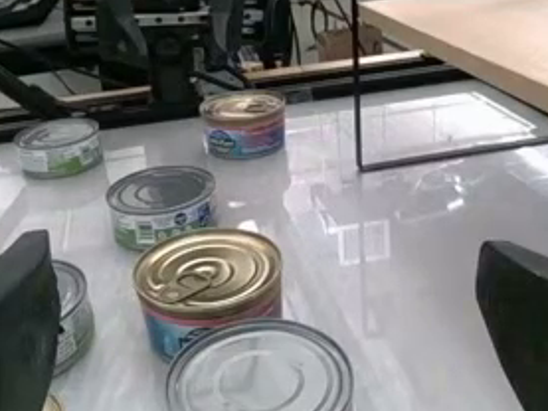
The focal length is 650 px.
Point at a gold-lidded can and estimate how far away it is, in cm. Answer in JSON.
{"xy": [206, 281], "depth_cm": 35.2}
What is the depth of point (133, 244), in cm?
47.5
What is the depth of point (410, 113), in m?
0.685
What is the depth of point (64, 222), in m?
0.535
